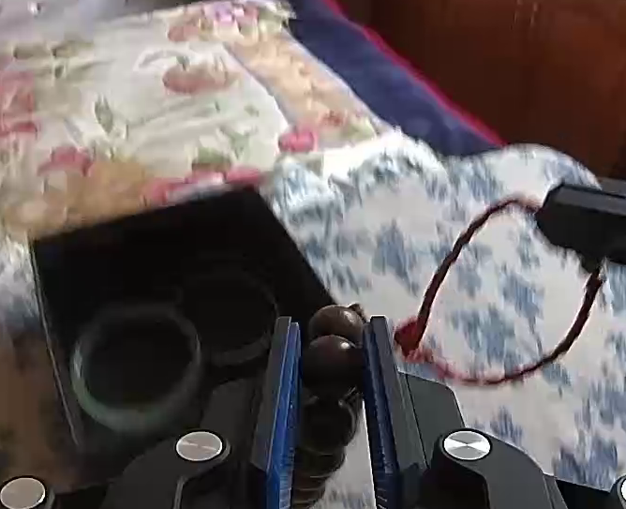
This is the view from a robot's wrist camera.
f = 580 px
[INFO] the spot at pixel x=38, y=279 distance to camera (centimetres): 25.2
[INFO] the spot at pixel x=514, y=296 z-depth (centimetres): 34.9
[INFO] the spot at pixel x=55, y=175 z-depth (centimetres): 82.3
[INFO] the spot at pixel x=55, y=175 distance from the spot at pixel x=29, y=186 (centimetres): 4.6
